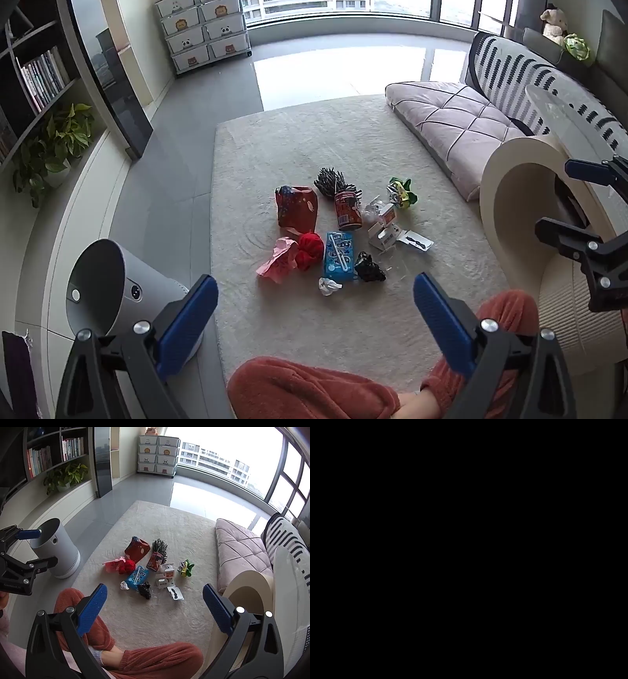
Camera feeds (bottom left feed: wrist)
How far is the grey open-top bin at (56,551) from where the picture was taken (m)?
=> Somewhere near 0.432 m.
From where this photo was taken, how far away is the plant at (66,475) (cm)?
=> It's about 67.4 cm away.
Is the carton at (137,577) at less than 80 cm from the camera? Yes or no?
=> yes
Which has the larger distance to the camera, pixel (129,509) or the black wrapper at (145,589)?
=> Pixel (129,509) sits farther back.
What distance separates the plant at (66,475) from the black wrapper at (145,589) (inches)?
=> Looks like 44.9 in.
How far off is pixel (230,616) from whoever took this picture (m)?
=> It's roughly 0.065 m from the lens.
